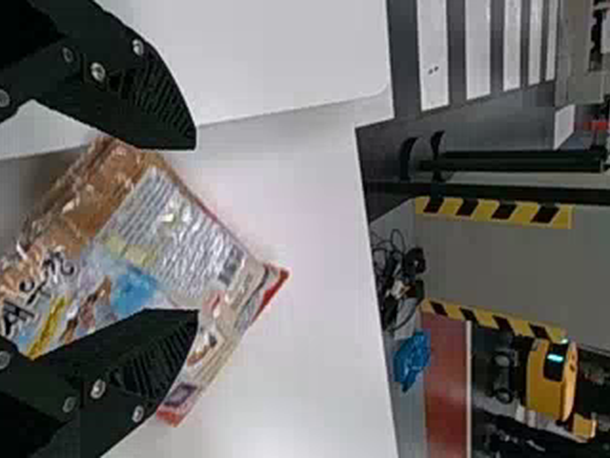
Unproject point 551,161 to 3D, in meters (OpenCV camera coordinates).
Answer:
(1.131, -0.310, 1.802)

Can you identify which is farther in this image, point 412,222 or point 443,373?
point 443,373

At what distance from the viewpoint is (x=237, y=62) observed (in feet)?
1.139

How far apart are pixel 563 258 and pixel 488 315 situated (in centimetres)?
51.7

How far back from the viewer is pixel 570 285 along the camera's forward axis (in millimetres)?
1896

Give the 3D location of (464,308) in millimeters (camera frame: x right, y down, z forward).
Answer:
(909, 452, 2295)

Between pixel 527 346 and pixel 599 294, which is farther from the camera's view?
pixel 527 346

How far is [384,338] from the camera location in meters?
2.203

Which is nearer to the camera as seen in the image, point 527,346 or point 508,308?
point 508,308

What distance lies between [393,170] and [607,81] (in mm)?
6528

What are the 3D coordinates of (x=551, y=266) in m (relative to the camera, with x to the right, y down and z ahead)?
(1.209, 0.183, 1.930)

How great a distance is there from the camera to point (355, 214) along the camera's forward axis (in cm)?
58.3

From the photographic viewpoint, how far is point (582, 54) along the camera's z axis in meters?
5.896

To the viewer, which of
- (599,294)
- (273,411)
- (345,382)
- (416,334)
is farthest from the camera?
(416,334)

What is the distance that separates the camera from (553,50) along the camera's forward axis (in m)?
4.926

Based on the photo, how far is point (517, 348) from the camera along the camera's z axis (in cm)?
419.7

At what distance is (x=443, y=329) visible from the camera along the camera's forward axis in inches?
114.24

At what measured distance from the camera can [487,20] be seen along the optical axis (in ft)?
9.665

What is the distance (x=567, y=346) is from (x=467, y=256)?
255.4 centimetres

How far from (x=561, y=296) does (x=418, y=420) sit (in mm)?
1338

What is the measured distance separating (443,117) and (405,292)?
1144 mm

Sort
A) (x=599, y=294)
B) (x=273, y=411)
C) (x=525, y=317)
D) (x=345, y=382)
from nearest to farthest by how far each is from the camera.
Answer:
(x=273, y=411) < (x=345, y=382) < (x=599, y=294) < (x=525, y=317)

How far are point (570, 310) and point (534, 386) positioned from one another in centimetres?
250.9
